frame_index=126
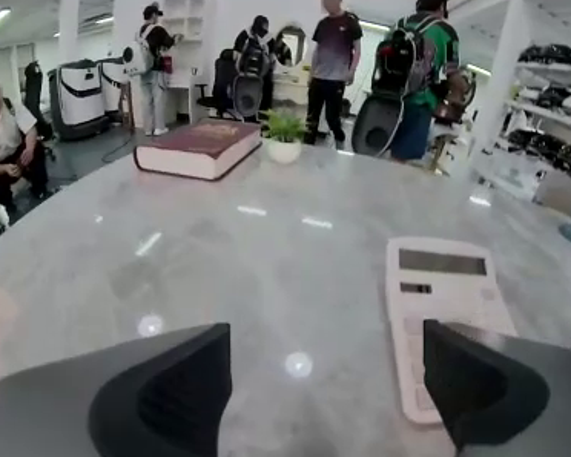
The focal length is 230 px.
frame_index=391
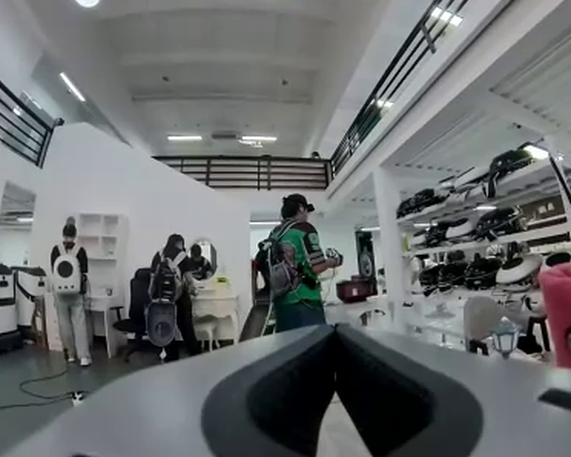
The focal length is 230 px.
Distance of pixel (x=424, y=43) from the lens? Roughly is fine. 193 centimeters
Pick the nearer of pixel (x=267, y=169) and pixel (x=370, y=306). Pixel (x=370, y=306)
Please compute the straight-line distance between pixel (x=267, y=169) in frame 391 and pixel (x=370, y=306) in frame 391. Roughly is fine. 411 centimeters
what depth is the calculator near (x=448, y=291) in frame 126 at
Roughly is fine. 17 centimeters
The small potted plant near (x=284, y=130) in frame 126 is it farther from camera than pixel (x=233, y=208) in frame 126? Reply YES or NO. YES
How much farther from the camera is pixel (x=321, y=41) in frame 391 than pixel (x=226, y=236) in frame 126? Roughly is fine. 393 centimeters
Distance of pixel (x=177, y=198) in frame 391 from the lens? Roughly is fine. 345 centimeters
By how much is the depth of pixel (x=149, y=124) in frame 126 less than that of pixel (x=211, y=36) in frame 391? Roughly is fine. 97 centimeters
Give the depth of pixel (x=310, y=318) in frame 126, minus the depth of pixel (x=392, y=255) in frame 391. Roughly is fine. -256 centimeters
